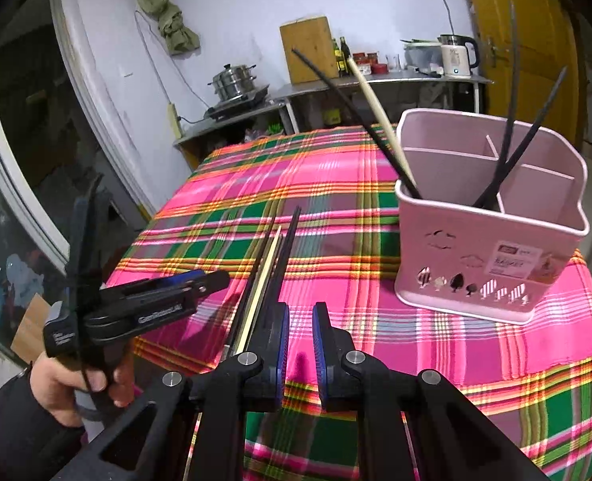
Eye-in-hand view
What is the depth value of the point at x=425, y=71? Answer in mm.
968

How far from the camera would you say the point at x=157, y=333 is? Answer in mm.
252

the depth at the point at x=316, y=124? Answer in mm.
1426

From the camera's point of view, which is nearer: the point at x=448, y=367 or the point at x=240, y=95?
point at x=448, y=367

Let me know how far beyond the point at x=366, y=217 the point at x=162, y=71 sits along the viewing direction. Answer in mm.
805

